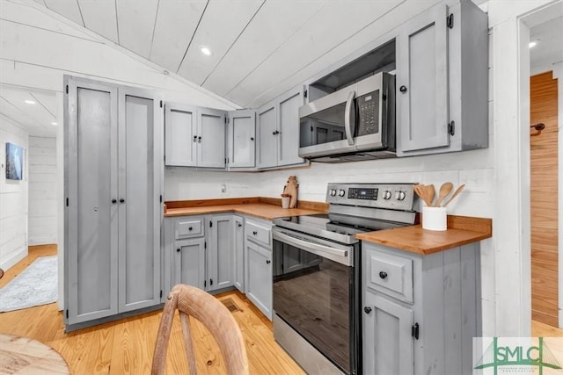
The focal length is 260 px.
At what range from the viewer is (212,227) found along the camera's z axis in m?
2.73

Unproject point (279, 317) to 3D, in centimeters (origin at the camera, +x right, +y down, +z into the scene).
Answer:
(-2, 99, 199)

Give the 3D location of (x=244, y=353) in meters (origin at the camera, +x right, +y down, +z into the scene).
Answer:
(-0.07, 0.31, 0.49)

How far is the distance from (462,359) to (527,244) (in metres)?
0.66

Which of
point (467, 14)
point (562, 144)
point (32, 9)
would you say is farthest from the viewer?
point (32, 9)

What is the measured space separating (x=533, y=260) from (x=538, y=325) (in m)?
0.51

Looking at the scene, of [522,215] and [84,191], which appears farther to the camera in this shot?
[84,191]

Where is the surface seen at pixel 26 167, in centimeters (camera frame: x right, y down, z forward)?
(-447, -35, 457)

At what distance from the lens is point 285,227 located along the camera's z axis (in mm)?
1934

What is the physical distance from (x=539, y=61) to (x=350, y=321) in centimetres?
250

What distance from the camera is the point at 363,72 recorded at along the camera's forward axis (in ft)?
6.35

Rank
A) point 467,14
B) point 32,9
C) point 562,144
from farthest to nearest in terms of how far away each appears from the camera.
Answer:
point 32,9
point 562,144
point 467,14

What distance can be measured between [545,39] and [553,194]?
1.15 m

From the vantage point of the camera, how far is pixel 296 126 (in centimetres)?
237

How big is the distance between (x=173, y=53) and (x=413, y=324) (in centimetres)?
302

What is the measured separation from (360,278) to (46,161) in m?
6.31

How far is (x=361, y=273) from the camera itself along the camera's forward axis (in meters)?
1.35

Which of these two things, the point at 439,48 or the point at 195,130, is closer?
the point at 439,48

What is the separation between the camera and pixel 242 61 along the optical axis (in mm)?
2535

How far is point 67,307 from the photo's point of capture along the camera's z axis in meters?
2.13

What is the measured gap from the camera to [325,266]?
4.99 ft

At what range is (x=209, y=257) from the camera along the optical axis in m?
2.72

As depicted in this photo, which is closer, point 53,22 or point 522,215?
point 522,215
